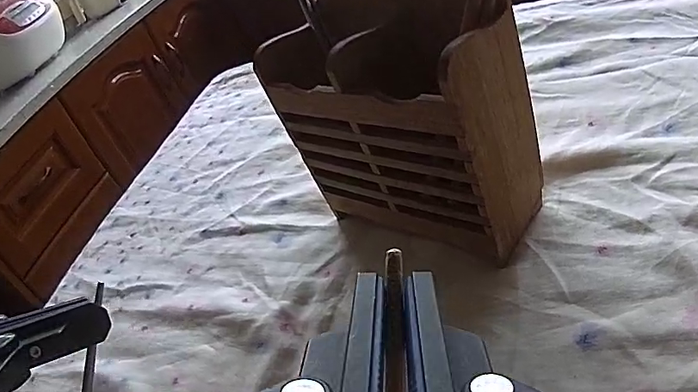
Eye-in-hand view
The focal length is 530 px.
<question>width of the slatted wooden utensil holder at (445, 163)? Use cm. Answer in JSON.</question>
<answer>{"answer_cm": 18.0}</answer>
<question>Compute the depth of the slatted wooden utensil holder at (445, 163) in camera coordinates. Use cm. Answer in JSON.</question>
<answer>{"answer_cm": 27.4}</answer>
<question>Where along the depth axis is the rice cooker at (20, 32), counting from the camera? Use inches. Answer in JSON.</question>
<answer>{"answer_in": 42.3}</answer>
